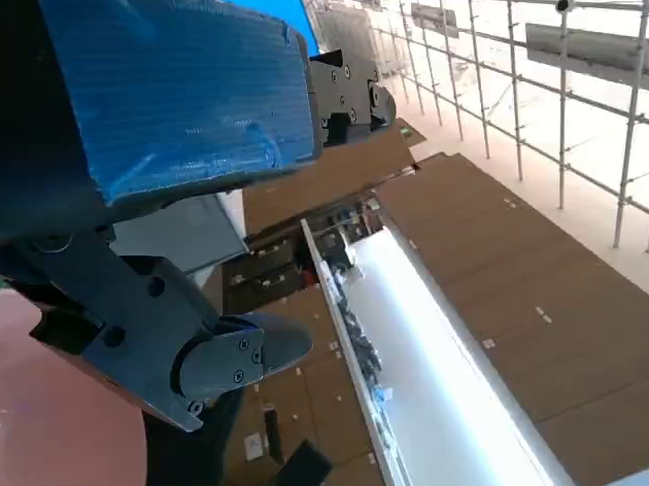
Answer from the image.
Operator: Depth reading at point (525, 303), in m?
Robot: 2.19 m
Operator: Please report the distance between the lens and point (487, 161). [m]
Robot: 3.68 m
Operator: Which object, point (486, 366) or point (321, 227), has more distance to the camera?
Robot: point (321, 227)
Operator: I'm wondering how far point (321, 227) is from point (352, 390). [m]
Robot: 1.57 m
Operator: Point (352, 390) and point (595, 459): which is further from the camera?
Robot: point (352, 390)
